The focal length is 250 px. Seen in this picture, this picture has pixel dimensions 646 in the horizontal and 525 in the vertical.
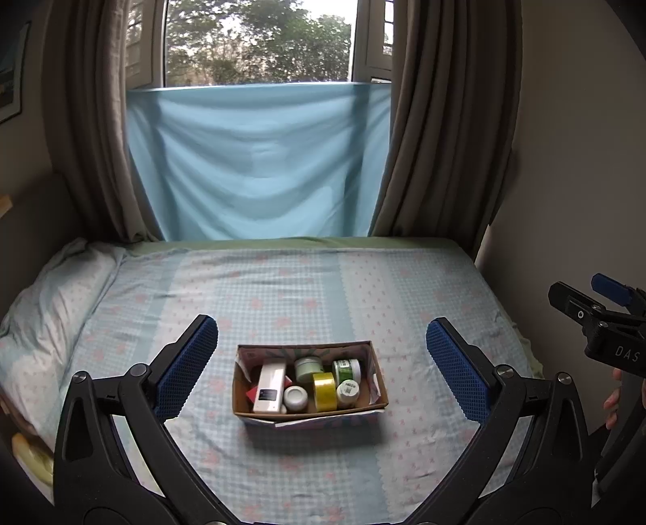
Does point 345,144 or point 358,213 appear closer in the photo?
point 345,144

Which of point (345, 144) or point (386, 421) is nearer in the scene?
point (386, 421)

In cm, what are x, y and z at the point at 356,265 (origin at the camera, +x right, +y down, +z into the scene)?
(13.0, 6.1, 94.6)

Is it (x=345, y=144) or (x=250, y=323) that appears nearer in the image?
(x=250, y=323)

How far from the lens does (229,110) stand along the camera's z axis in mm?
823

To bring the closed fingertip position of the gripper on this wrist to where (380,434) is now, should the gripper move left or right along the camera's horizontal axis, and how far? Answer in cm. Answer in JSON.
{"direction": "right", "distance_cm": 13.6}

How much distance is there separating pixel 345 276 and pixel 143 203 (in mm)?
978

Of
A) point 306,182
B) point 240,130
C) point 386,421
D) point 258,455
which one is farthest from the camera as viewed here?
point 306,182

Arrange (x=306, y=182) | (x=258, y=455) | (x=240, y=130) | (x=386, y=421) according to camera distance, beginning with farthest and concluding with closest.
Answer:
(x=306, y=182), (x=240, y=130), (x=386, y=421), (x=258, y=455)

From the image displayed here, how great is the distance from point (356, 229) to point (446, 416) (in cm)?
92.0

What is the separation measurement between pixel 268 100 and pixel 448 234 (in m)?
1.015

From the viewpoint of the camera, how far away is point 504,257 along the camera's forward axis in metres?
0.927

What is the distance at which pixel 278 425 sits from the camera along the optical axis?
0.408 meters

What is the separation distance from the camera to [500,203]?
36.63 inches

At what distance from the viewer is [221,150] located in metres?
0.897

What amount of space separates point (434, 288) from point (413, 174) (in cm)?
44.1

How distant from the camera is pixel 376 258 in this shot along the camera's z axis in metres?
0.992

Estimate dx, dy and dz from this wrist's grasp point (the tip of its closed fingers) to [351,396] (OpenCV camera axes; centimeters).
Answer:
(6.3, 28.7, 34.6)

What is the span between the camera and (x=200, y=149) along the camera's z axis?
877mm

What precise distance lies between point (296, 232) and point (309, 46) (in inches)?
33.06

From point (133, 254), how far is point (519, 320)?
1.783 metres

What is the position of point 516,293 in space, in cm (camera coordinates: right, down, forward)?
(85.6, 19.3, 83.9)

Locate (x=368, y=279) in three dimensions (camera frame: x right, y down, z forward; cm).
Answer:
(16.7, 10.6, 88.9)

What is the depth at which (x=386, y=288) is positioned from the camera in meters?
0.855

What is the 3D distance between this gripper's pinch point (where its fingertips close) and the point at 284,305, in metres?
0.675

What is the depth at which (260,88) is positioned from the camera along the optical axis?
2.623ft

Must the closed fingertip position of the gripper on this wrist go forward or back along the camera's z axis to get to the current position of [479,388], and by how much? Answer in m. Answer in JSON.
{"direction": "back", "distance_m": 0.066}
